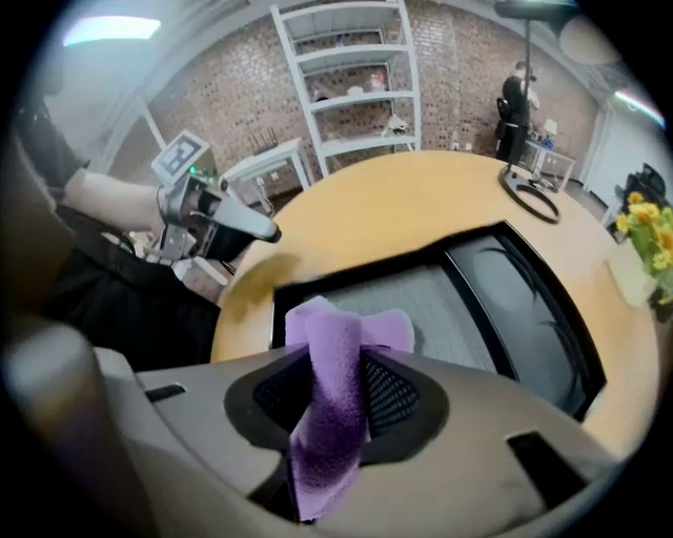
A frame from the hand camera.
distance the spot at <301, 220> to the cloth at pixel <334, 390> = 28.9 cm
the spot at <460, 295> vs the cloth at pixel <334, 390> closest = The cloth at pixel <334, 390>
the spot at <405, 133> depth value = 119.4 cm
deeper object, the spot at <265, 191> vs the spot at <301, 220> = The spot at <265, 191>
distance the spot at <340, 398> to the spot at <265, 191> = 264.3 cm
